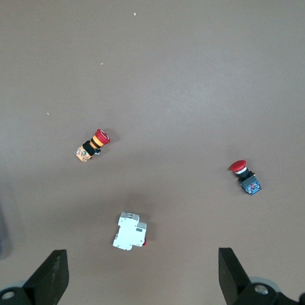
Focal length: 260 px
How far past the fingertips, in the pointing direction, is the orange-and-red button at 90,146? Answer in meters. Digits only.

0.411

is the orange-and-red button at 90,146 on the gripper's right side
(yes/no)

no

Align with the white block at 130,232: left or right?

left

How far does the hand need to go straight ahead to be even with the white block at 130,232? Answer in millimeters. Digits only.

408

